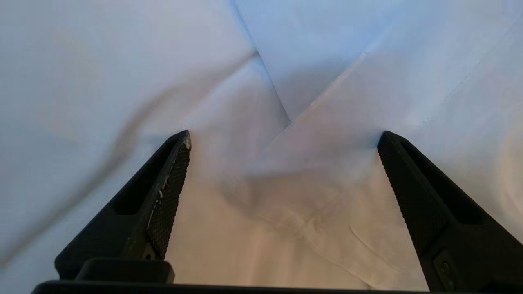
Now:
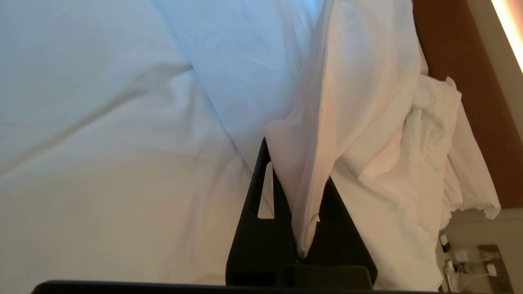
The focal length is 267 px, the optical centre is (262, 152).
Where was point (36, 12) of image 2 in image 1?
out of view
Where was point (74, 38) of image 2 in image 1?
out of view
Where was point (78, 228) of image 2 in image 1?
out of view
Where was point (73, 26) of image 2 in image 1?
out of view
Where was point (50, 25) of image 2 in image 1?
out of view
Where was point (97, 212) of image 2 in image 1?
out of view
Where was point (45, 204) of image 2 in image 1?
out of view
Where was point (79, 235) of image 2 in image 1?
out of view
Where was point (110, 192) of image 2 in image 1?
out of view
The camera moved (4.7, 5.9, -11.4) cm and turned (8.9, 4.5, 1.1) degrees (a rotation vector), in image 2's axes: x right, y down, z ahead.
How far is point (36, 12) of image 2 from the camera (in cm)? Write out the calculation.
Match in image 1: out of view, so can't triangulate
Depth by eye ≈ 18.6 cm
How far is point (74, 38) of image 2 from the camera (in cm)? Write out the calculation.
Match in image 1: out of view, so can't triangulate
Depth by eye ≈ 19.8 cm
